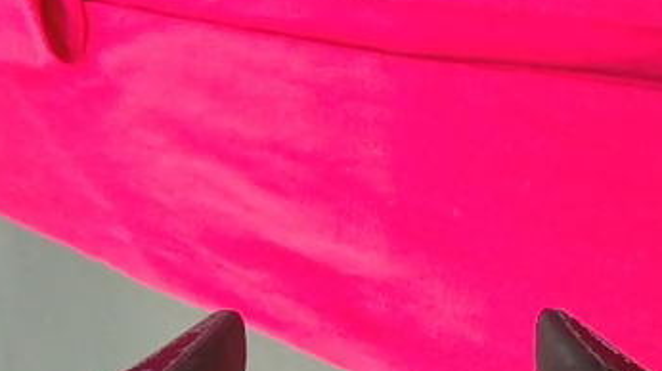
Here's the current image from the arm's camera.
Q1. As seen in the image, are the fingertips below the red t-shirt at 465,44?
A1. Yes.

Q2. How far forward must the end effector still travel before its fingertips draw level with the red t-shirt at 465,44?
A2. Roughly 11 centimeters ahead of the tips.

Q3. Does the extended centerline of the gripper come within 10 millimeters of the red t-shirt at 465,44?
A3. No

